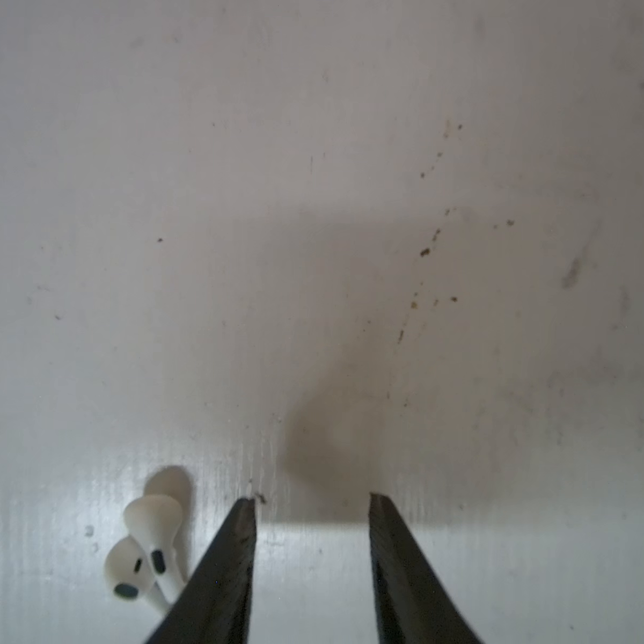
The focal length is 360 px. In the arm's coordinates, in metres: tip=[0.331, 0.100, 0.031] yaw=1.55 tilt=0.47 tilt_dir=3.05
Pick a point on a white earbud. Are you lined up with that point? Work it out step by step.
White earbud: at (154, 515)
Spot straight below the gripper: (307, 483)
Offset right in the picture ≈ -0.048 m
Offset up in the picture ≈ -0.008 m
Picture right, in the arm's axes = (cos(yaw), sin(yaw)) = (cos(1.55), sin(1.55)) = (0.021, 1.000)
Picture up, in the arm's axes = (-sin(yaw), cos(yaw)) = (-1.000, 0.021)
Move = offset right × picture right + offset up × picture up = -0.048 × (0.021, 1.000) + (-0.008) × (-1.000, 0.021) = (0.007, -0.048) m
Target = tip + move = (0.331, 0.100) + (0.007, -0.048) = (0.338, 0.052) m
Distance to move = √(0.007² + (-0.048)²) = 0.049 m
Lined up (within 0.02 m)? 0.049 ≥ 0.02, so no
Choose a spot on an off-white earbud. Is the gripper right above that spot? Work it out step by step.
Off-white earbud: at (129, 571)
Spot straight below the gripper: (307, 483)
Offset right in the picture ≈ -0.055 m
Offset up in the picture ≈ -0.022 m
Picture right, in the arm's axes = (cos(yaw), sin(yaw)) = (cos(1.55), sin(1.55)) = (0.021, 1.000)
Picture up, in the arm's axes = (-sin(yaw), cos(yaw)) = (-1.000, 0.021)
Move = offset right × picture right + offset up × picture up = -0.055 × (0.021, 1.000) + (-0.022) × (-1.000, 0.021) = (0.021, -0.055) m
Target = tip + move = (0.331, 0.100) + (0.021, -0.055) = (0.352, 0.045) m
Distance to move = √(0.021² + (-0.055)²) = 0.059 m
Lined up (within 0.02 m)? 0.059 ≥ 0.02, so no
